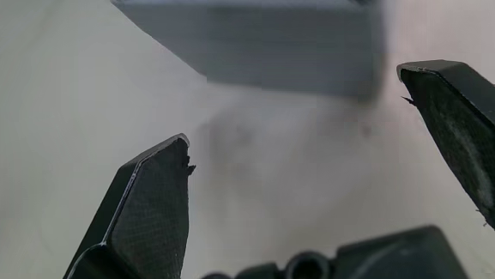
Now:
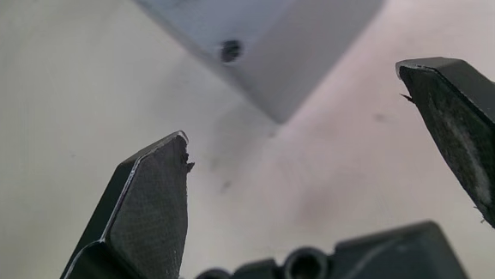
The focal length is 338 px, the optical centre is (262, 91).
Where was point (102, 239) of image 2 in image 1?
on the gripper
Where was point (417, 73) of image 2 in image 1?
on the gripper
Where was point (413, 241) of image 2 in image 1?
on the gripper
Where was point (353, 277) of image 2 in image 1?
on the gripper
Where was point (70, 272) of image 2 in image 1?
on the gripper
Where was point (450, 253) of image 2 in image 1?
on the gripper
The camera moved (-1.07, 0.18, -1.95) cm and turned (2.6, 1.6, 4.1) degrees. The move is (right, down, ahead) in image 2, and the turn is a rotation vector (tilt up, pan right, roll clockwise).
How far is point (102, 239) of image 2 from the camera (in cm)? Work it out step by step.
Match in image 1: it moves with the camera, so can't triangulate
Depth ≈ 6.3 cm
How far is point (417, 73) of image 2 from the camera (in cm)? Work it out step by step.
Match in image 1: it moves with the camera, so can't triangulate
Depth ≈ 9.0 cm
